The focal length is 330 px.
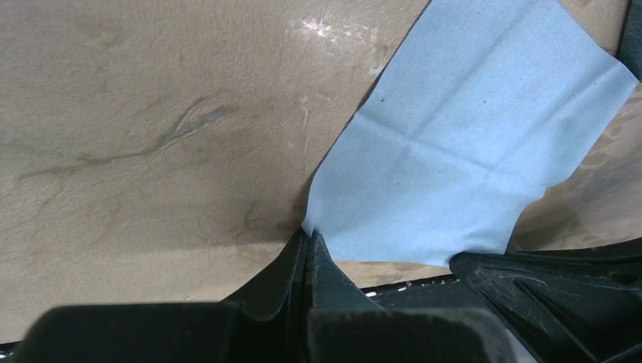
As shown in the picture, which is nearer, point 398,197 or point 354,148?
point 354,148

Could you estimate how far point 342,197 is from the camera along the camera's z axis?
0.452ft

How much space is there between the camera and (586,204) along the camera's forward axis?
0.214m

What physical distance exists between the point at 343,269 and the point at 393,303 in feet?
0.219

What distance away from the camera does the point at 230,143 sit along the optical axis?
0.347 ft

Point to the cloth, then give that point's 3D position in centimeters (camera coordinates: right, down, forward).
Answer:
[469,128], at (5.8, -2.2, 13.1)

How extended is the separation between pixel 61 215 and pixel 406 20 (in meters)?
0.126

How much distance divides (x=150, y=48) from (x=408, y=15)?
7.0cm

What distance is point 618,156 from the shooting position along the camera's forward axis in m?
0.183

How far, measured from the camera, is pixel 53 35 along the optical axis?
73 mm

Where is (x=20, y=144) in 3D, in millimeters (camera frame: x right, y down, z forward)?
(-83, -11, 87)

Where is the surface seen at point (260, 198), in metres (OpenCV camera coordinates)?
(-0.025, 0.006, 0.127)

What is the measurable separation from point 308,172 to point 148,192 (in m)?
0.056

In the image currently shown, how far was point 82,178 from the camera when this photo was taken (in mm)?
99

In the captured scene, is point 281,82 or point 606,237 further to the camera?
point 606,237

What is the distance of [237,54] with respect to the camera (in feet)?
0.286

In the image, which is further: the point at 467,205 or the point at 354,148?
the point at 467,205

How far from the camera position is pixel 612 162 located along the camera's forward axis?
18.4cm
